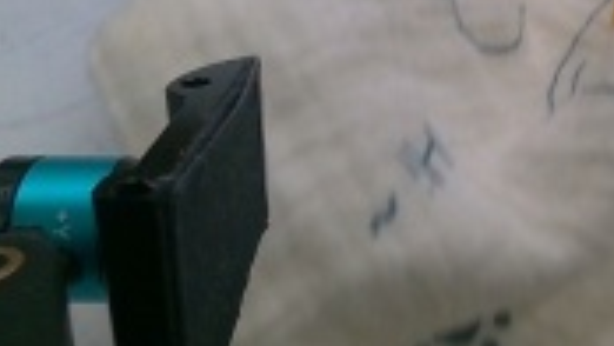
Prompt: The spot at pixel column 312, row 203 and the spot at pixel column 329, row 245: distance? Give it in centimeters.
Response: Best guess: 0.8 centimeters.

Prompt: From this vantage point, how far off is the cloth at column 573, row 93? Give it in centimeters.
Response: It's about 15.6 centimeters away.

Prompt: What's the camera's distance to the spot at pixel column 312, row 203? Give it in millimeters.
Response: Around 124 millimeters.

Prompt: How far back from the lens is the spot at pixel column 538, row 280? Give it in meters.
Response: It's about 0.123 meters away.

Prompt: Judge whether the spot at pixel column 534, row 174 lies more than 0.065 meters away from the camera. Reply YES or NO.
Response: YES

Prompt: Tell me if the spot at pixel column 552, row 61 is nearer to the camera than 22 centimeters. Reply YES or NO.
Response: YES

